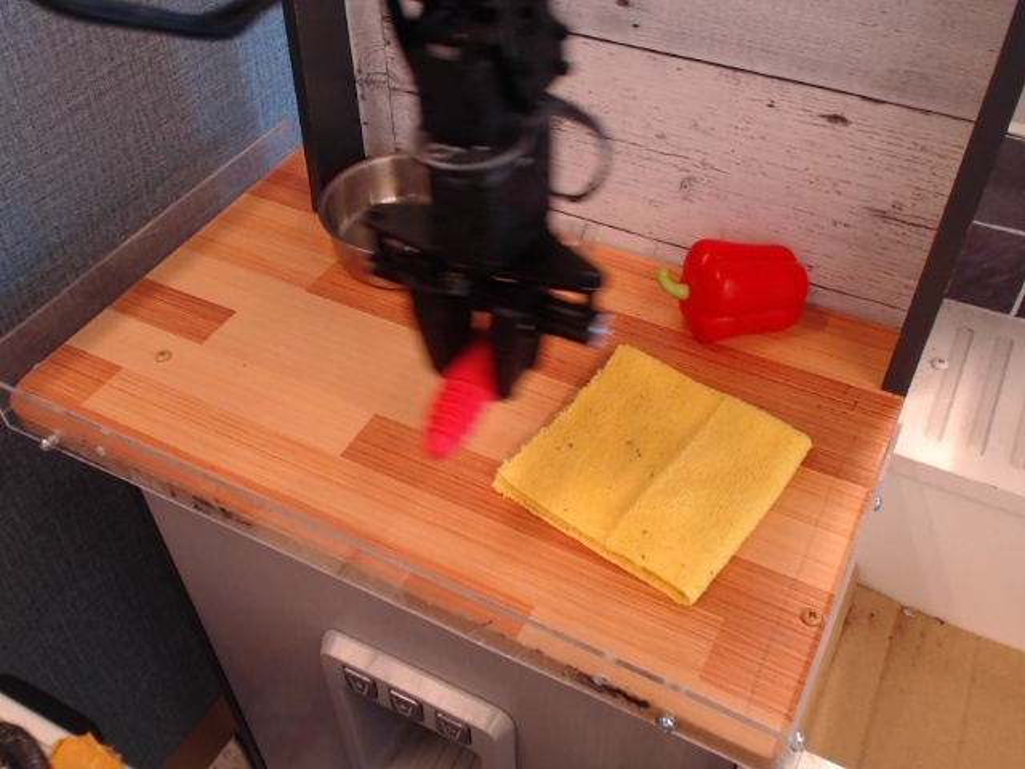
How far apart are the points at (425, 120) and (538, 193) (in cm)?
5.9
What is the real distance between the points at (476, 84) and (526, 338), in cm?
10.0
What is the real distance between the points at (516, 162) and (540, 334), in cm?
8.7
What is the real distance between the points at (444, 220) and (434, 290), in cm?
3.3
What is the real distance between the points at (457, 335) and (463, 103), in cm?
11.5
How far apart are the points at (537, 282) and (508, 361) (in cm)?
3.5
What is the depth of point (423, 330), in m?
0.390
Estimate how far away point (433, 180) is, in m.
0.339
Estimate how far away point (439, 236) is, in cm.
35.5
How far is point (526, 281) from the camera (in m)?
0.362
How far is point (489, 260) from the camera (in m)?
0.351
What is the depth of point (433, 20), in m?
0.325
